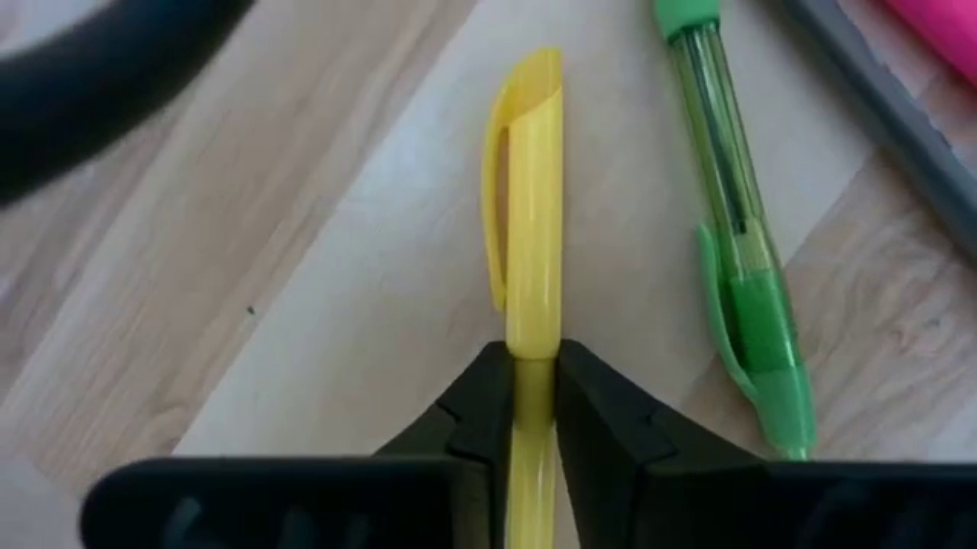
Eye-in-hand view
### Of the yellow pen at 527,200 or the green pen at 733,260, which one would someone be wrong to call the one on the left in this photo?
The green pen.

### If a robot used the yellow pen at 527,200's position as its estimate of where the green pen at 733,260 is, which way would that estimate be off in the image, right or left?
Left.

